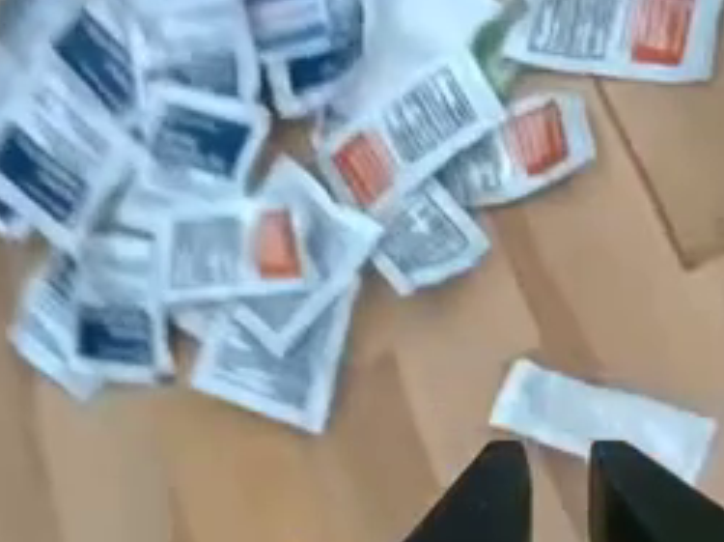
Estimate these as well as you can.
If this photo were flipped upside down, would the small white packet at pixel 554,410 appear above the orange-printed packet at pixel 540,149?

Yes

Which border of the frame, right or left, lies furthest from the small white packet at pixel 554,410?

Left

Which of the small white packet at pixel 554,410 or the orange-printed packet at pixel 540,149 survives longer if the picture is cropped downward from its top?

The small white packet

